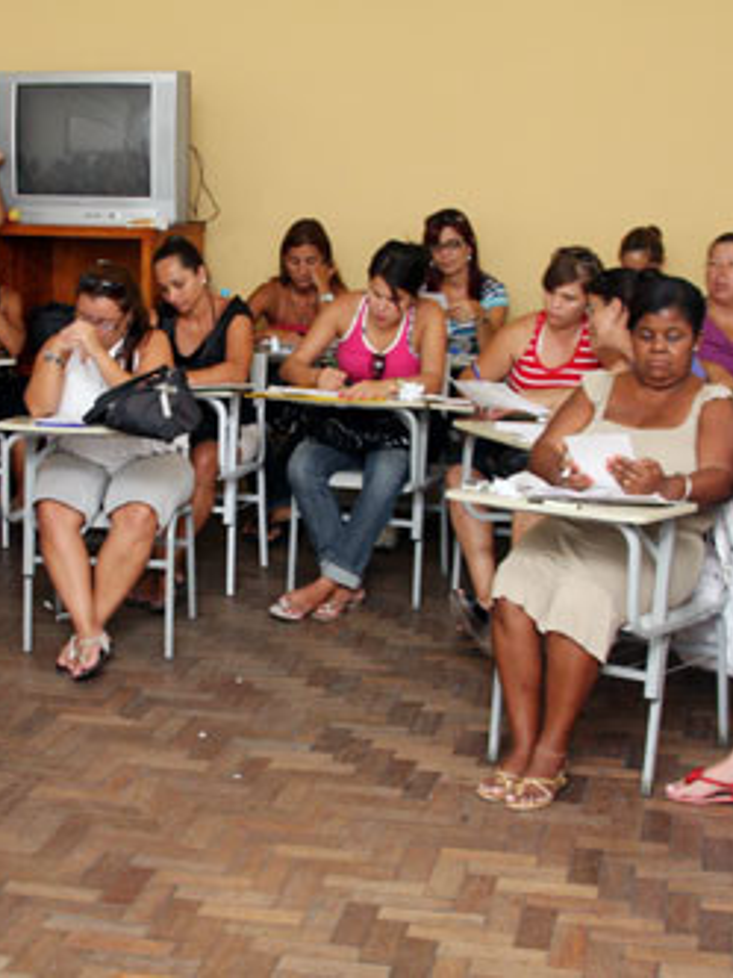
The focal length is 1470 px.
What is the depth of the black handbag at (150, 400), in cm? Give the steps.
Opposite edges: (85, 423), (189, 385)
Real span ≈ 34.3 cm
Apparent span = sqrt((189 - 85)^2 + (423 - 385)^2) = 111 px
Distance from the camera = focal length * real span / apparent span = 1470 * 34.3 / 111 = 454.2 cm
